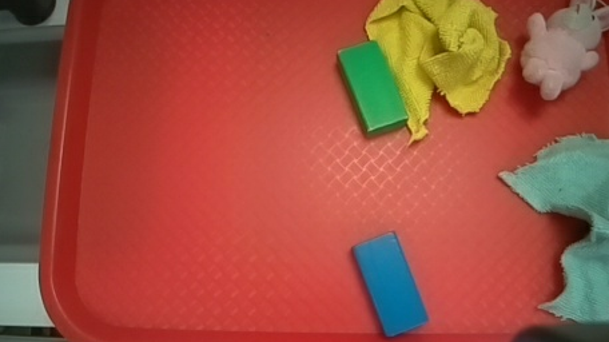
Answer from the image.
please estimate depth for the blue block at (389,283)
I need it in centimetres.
Approximately 27.2 cm.
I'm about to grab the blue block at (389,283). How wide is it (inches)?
Approximately 1.2 in.
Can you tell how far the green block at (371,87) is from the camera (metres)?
Approximately 0.287 m.
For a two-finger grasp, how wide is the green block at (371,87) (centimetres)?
Approximately 3.0 cm.
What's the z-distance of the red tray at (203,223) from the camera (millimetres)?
Approximately 284 mm.
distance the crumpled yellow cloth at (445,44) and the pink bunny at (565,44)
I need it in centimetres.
Approximately 8.3 cm.
